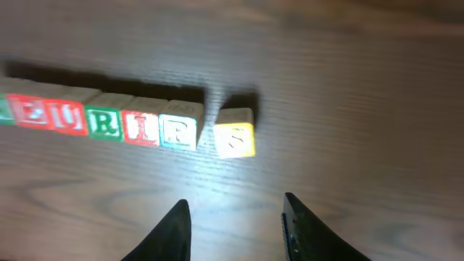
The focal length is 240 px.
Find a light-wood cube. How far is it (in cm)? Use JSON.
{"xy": [142, 111], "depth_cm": 18.0}
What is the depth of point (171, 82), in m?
0.195
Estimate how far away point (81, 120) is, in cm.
18.4
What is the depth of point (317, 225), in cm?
6.7
